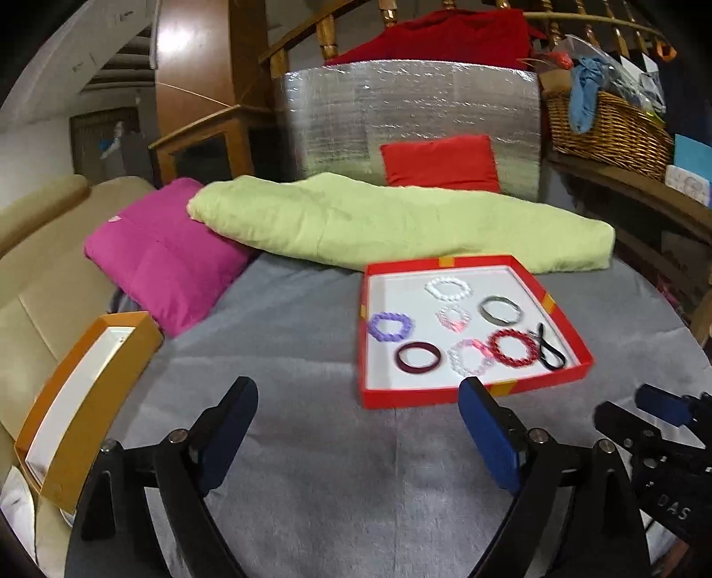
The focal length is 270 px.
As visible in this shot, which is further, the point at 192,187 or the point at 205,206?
the point at 192,187

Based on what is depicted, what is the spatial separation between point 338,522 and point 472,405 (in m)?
0.157

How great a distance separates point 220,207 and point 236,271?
0.442ft

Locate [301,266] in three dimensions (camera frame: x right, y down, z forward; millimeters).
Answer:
(-105, -73, 517)

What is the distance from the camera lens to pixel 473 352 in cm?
29.4

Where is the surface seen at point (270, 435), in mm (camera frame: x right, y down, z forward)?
(-83, 128, 237)

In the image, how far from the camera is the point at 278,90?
0.789 m

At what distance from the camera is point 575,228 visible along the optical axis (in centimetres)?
41.8

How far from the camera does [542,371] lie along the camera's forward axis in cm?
25.1

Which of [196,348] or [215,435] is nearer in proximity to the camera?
[215,435]

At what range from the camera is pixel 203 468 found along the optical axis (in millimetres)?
61

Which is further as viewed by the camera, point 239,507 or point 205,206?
point 205,206

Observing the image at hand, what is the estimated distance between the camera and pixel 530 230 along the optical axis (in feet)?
1.469

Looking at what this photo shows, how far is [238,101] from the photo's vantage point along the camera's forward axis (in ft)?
2.225

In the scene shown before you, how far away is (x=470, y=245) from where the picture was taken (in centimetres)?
45.1

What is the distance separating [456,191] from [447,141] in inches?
11.10

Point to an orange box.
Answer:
(85, 400)

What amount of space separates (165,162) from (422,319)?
1.108 meters
